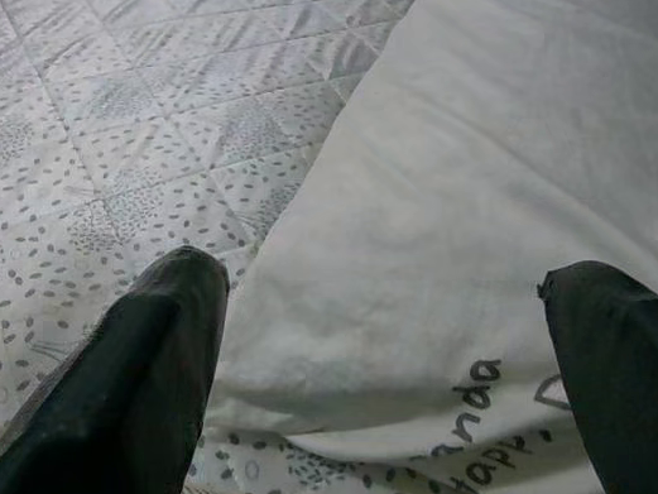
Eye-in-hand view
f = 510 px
Camera distance of point (345, 42)? Its depth is about 704 mm.
Camera distance of point (107, 96)? Its depth is about 591 mm.
Camera distance of point (312, 200)? Its depth is about 348 mm.
